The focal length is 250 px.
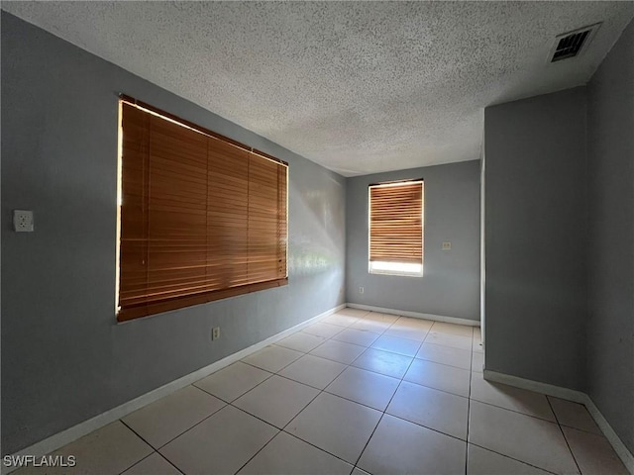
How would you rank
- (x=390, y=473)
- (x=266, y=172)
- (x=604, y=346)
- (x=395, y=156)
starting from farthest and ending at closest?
(x=395, y=156), (x=266, y=172), (x=604, y=346), (x=390, y=473)

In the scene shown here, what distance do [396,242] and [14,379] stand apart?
437 cm

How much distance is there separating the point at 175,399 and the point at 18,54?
245 cm

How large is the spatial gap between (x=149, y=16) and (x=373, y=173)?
378cm

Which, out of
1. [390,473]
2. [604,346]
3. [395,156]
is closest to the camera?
[390,473]

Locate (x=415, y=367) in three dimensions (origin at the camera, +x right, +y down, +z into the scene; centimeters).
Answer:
(99, 131, 253)

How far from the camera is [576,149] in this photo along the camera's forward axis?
2.04m

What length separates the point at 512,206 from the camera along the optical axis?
88.5 inches

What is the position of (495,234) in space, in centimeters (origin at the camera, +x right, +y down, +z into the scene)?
(164, -3, 231)

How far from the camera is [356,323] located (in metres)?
3.92

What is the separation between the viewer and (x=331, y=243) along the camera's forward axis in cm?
439

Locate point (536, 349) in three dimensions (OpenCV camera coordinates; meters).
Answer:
(1.86, 0.95, 2.14)

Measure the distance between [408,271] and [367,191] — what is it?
5.32 feet

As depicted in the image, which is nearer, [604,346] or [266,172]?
[604,346]

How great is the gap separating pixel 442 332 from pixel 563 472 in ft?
7.07

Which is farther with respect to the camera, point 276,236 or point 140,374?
point 276,236

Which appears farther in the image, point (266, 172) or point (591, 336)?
point (266, 172)

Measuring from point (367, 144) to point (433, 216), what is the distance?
5.64ft

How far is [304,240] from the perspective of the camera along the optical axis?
3.71 meters

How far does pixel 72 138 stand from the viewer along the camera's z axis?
1605mm

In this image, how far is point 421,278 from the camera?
4.18m

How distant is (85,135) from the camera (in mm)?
1660

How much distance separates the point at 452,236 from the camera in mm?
3953
